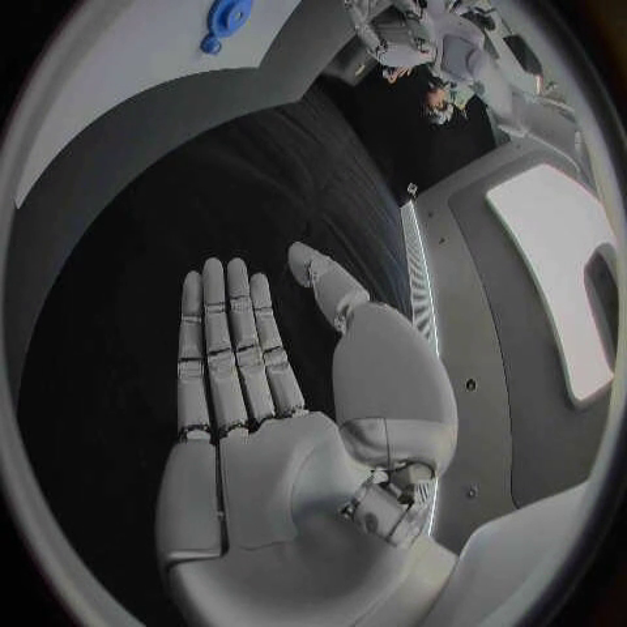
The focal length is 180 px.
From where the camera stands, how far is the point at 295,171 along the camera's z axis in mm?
921

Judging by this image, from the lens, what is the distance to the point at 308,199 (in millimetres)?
962

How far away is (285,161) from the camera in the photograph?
0.871 m

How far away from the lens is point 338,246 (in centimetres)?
109.2

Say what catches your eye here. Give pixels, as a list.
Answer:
- board (118,90)

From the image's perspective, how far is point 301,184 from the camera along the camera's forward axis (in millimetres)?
932

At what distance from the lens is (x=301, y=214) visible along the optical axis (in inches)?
34.82
